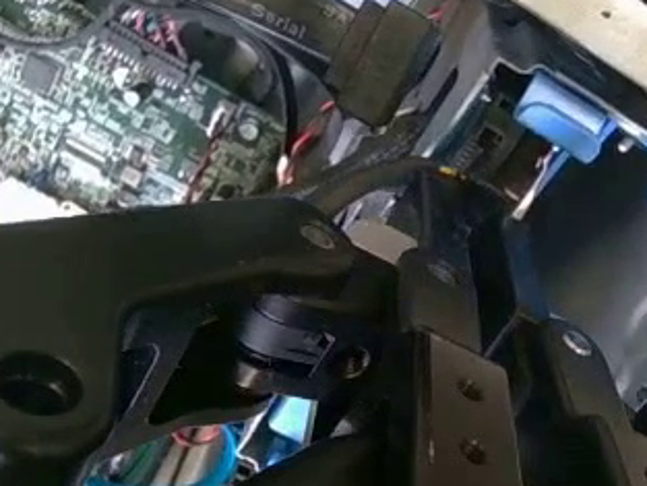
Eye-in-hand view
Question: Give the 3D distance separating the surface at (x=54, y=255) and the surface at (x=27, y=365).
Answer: around 1.5 cm

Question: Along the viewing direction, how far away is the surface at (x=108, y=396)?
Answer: around 7.4 cm

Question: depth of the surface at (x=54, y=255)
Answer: around 8.8 cm

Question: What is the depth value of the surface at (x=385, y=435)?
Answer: around 9.0 cm

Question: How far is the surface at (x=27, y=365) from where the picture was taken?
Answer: around 7.5 cm

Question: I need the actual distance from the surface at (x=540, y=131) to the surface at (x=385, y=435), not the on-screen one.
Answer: around 7.6 cm

